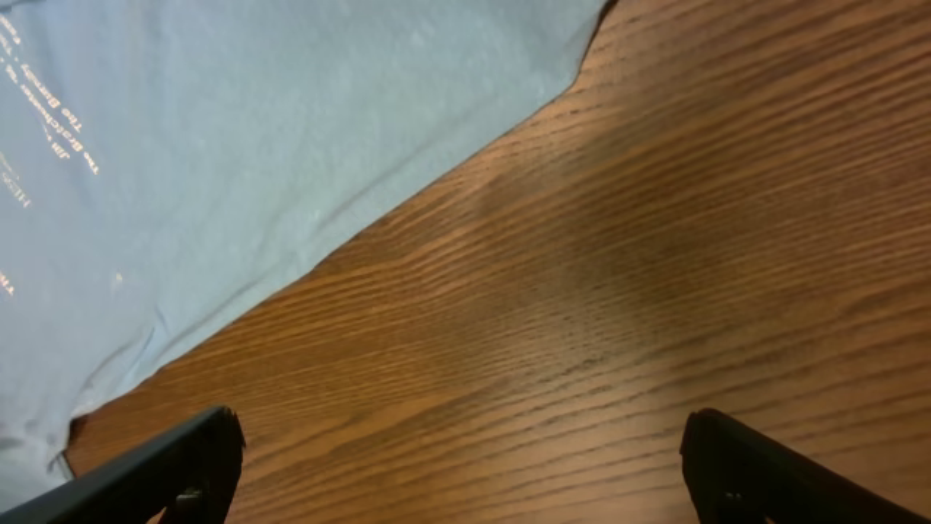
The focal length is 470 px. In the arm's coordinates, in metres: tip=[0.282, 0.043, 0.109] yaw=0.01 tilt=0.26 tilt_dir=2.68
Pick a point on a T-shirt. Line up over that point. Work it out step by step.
T-shirt: pixel (224, 128)
Where the gripper would land: (526, 259)
Gap right in the image ≈ -0.145 m
Gap up in the image ≈ 0.053 m
Image right, in the arm's axes = (cos(yaw), sin(yaw)) = (cos(0.01), sin(0.01)) = (1.000, 0.010)
Image up, in the arm's axes = (-sin(yaw), cos(yaw)) = (-0.010, 1.000)
Move = gap right × image right + gap up × image up = -0.145 × (1.000, 0.010) + 0.053 × (-0.010, 1.000) = (-0.146, 0.052) m
Goal = tip + move = (0.282, 0.043) + (-0.146, 0.052) = (0.136, 0.095) m
Distance to move = √((-0.146)² + 0.052²) = 0.155 m
Already lined up (within 0.02 m)? 0.155 ≥ 0.02, so no
